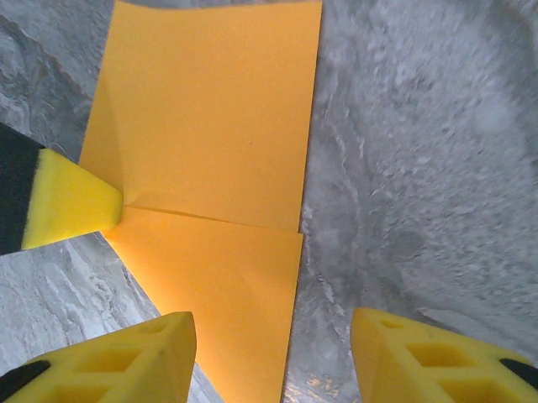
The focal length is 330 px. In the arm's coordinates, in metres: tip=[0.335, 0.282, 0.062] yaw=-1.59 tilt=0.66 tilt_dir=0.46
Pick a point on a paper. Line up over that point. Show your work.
Paper: pixel (200, 117)
Going straight down, the gripper lands at: (310, 300)
Error right in the image ≈ -0.047 m
Error up in the image ≈ 0.082 m
Image right, in the arm's axes = (cos(yaw), sin(yaw)) = (cos(-1.59), sin(-1.59)) = (-0.019, -1.000)
Image up, in the arm's axes = (-sin(yaw), cos(yaw)) = (1.000, -0.019)
Move = error right · image right + error up · image up = -0.047 · (-0.019, -1.000) + 0.082 · (1.000, -0.019) = (0.083, 0.045) m
New position = tip + move = (0.335, 0.282) + (0.083, 0.045) = (0.418, 0.327) m
Distance to move = √(0.083² + 0.045²) = 0.094 m
Lined up already (within 0.02 m)? 0.094 ≥ 0.02, so no
